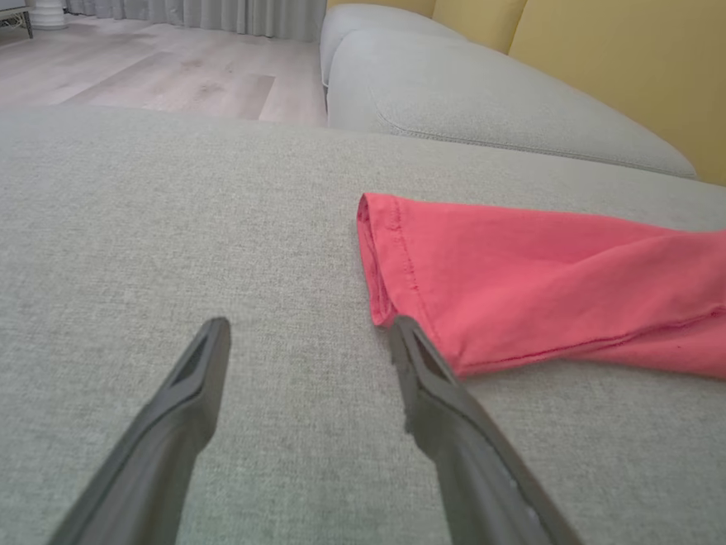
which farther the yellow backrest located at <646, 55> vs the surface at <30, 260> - The yellow backrest located at <646, 55>
